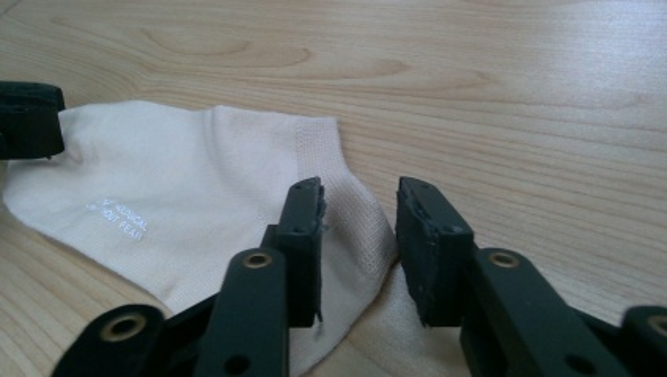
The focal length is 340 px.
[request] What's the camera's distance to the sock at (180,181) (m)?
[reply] approx. 0.148 m
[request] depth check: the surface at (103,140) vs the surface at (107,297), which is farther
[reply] the surface at (103,140)
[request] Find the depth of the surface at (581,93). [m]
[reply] approx. 0.121 m
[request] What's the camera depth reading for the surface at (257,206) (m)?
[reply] approx. 0.116 m
